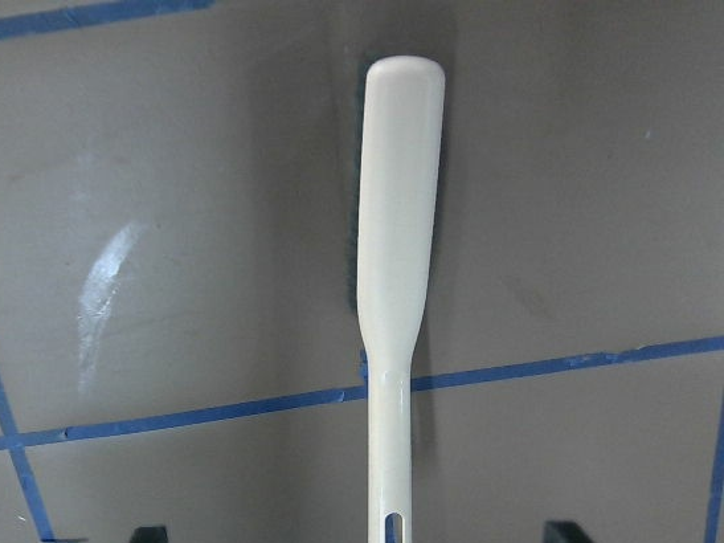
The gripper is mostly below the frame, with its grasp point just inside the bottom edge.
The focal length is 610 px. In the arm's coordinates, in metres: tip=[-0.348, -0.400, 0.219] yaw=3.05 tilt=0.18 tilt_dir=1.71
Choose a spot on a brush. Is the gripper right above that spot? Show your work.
Brush: at (404, 86)
Spot straight below the gripper: (309, 304)
Offset right in the picture ≈ 0.045 m
Offset up in the picture ≈ 0.122 m
Picture right, in the arm's axes = (cos(yaw), sin(yaw)) = (cos(3.05), sin(3.05)) = (-0.996, 0.091)
Picture up, in the arm's axes = (-sin(yaw), cos(yaw)) = (-0.091, -0.996)
Move = offset right × picture right + offset up × picture up = 0.045 × (-0.996, 0.091) + 0.122 × (-0.091, -0.996) = (-0.056, -0.117) m
New position = tip + move = (-0.348, -0.400) + (-0.056, -0.117) = (-0.404, -0.517) m
Length of the move = √((-0.056)² + (-0.117)²) = 0.130 m
Lined up (within 0.02 m)? 0.130 ≥ 0.02, so no
